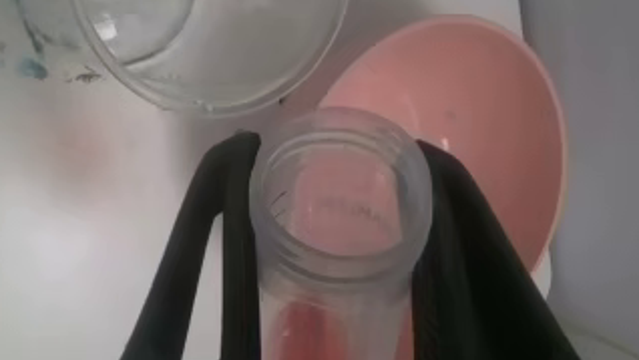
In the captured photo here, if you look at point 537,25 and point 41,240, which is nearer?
point 41,240

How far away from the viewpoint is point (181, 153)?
0.931ft

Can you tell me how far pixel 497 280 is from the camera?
9.2 cm

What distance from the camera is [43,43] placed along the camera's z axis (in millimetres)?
242

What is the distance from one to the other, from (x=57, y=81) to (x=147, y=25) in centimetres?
4.3

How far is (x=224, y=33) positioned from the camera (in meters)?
0.281

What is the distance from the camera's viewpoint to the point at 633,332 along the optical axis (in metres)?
0.408

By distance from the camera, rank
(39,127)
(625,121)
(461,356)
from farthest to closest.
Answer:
(625,121) → (39,127) → (461,356)

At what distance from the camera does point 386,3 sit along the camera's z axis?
0.324m

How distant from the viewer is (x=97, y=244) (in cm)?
27.3

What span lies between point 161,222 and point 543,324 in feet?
0.734

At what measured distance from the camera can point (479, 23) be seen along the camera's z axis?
26.0cm

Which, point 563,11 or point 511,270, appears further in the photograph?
point 563,11

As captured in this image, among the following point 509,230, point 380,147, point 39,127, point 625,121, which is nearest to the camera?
point 380,147

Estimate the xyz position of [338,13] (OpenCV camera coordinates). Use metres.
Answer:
(0.008, -0.078, 0.309)

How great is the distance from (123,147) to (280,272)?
184mm

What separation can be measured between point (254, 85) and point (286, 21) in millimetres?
33

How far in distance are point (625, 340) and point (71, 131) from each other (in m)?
0.351

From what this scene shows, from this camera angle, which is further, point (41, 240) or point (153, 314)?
point (41, 240)

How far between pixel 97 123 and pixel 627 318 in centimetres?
33.0

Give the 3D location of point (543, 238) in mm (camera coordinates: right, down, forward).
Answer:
(105, 28, 316)

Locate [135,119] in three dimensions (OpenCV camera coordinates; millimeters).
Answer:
(-77, -25, 269)

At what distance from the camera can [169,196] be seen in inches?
11.24
